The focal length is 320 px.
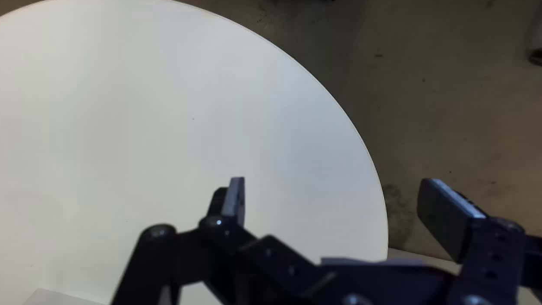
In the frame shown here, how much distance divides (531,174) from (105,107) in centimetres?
144.0

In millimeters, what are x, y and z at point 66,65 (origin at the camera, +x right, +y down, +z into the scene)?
(-312, -133, 483)

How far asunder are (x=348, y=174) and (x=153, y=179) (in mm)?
331

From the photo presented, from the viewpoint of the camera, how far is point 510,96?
3.619 feet

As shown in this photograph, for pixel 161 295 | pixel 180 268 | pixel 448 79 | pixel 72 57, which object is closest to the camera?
pixel 161 295

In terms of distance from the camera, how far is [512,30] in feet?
3.386

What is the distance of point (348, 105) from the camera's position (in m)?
1.152

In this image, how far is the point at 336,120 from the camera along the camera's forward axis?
1.610 ft

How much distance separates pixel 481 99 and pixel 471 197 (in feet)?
1.291

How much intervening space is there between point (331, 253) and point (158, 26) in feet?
1.555

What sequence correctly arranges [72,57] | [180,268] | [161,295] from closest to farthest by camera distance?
1. [161,295]
2. [180,268]
3. [72,57]

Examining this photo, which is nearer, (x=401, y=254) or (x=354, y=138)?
(x=354, y=138)

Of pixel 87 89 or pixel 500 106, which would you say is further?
pixel 500 106

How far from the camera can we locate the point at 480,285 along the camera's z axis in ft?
0.263

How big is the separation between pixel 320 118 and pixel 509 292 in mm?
423

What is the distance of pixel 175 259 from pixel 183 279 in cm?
2.1

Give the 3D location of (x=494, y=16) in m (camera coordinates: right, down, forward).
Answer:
(0.718, -0.437, 1.022)

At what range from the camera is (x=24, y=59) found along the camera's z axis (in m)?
0.482

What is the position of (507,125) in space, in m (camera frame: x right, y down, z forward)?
(0.850, -0.098, 1.139)

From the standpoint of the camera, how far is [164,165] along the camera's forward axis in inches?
21.18

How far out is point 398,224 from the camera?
130.3cm

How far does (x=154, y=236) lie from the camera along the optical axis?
10.1 cm

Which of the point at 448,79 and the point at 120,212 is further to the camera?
the point at 448,79
